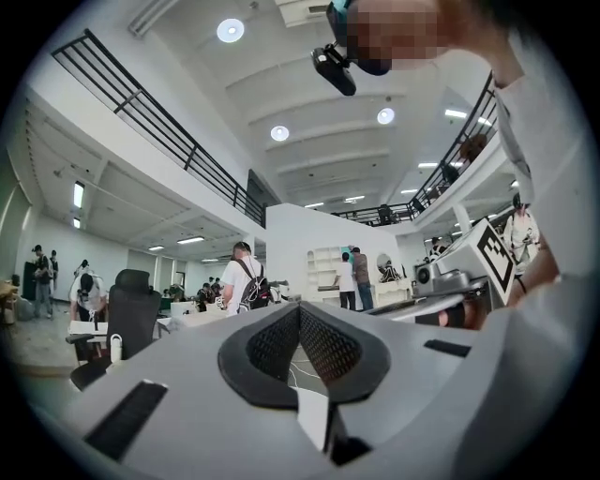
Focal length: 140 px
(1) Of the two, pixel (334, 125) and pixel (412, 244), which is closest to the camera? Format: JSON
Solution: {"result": "pixel (334, 125)"}
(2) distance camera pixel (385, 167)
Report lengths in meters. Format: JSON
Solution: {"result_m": 5.75}
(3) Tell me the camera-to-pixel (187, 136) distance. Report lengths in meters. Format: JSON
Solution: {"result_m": 1.91}
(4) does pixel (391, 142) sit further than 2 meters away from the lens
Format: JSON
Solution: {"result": true}
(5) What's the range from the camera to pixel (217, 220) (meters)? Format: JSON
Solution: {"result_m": 2.74}
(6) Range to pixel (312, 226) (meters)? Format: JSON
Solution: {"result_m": 4.21}
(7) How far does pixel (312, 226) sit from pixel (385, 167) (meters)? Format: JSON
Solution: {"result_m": 5.07}
